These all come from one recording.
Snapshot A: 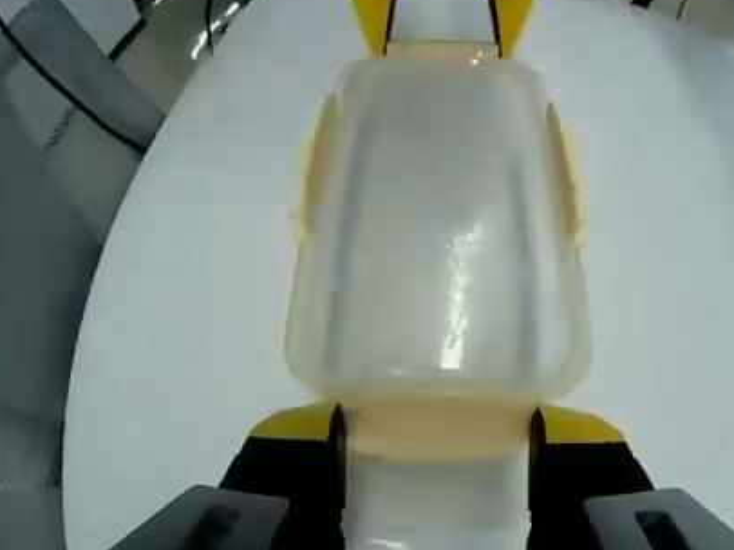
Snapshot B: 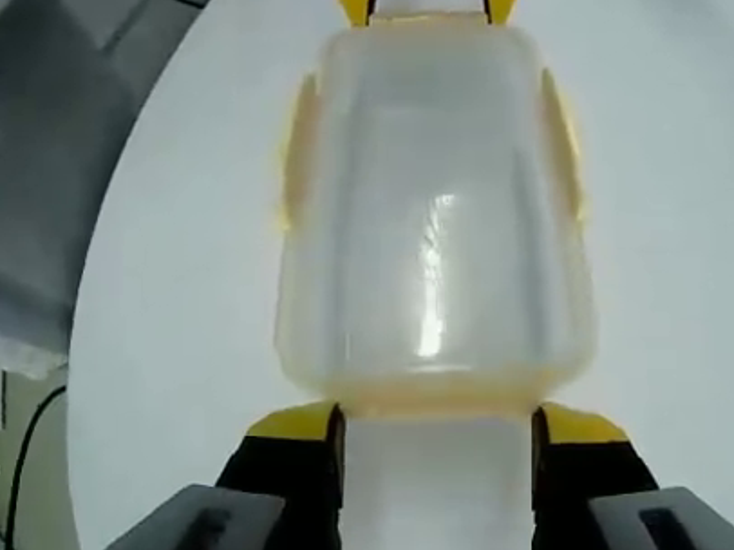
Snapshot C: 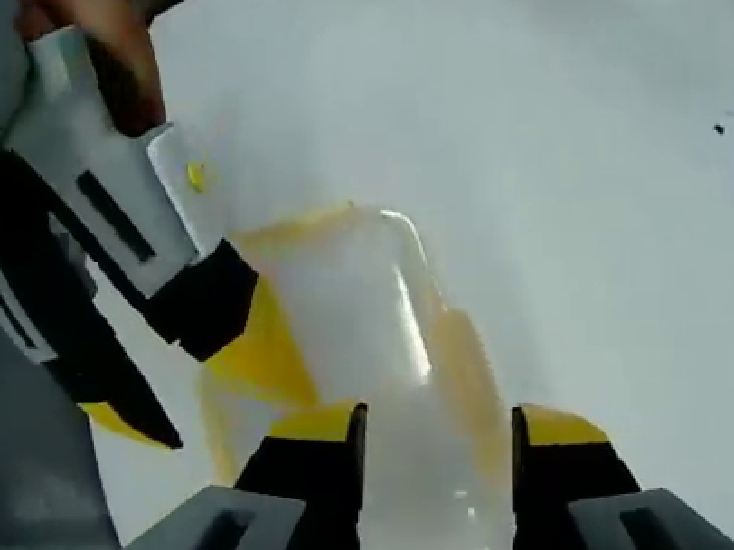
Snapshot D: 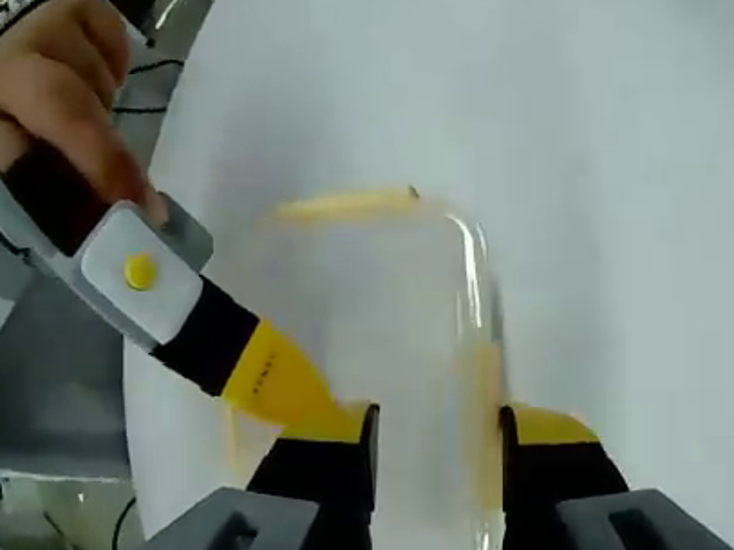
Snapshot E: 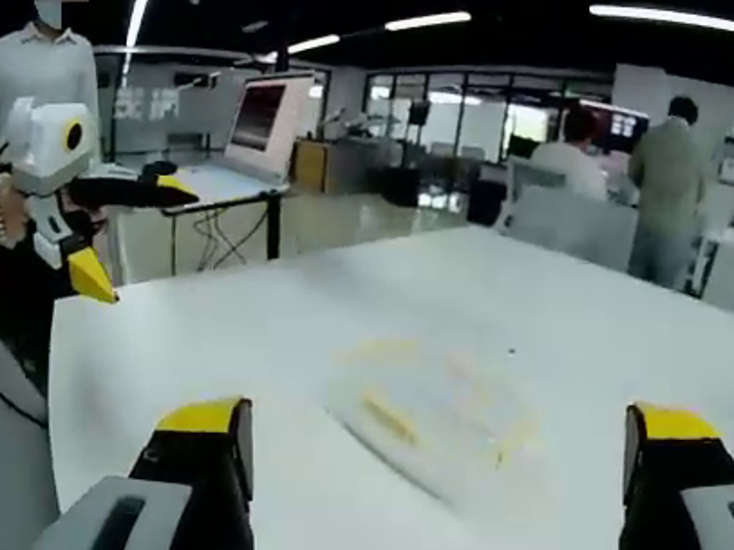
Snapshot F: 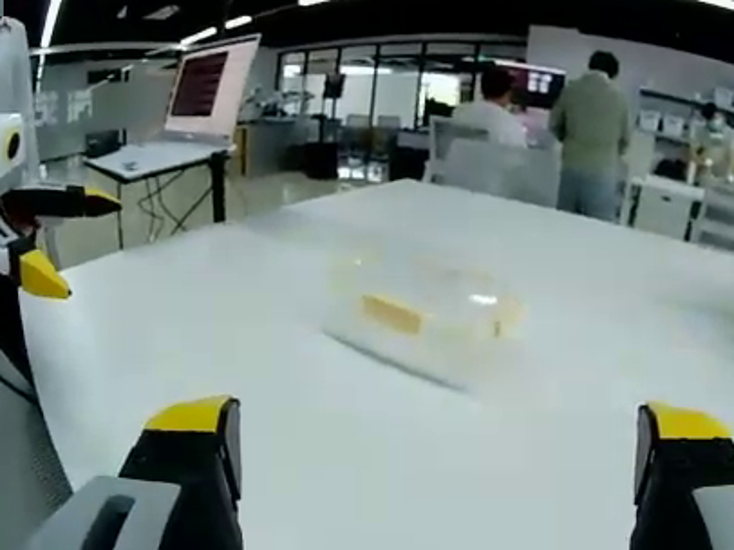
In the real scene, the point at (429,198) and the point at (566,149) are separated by 158 cm, point to point.
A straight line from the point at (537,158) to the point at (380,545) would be 151 cm long.
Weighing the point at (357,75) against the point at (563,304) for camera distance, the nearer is the point at (563,304).
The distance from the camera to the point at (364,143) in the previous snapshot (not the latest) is 540 cm.
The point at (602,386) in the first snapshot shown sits 17 cm from the camera.
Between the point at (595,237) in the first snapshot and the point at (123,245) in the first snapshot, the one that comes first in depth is the point at (595,237) in the first snapshot.
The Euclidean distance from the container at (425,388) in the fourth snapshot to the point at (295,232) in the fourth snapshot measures 13 cm.
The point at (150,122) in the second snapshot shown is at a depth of 27 cm.
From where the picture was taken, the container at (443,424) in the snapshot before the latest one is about 39 cm away.
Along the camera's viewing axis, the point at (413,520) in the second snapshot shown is 16 cm out.
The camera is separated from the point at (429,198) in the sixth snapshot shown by 107 cm.
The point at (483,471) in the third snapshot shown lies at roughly 19 cm from the camera.
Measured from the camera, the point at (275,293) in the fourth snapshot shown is 25 cm away.
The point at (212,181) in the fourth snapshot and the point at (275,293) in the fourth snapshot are 12 cm apart.
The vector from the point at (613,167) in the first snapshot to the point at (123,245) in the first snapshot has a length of 35 cm.
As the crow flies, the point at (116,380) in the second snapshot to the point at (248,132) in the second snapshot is 19 cm.
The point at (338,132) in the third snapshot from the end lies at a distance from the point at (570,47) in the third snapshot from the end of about 18 cm.
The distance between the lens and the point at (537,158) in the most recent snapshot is 139 cm.
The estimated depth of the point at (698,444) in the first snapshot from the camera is 15 cm.
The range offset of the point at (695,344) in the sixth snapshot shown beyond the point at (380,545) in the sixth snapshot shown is 17 cm.
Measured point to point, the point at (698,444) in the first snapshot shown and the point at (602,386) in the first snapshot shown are 8 cm apart.
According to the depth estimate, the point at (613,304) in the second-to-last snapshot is 71 cm from the camera.
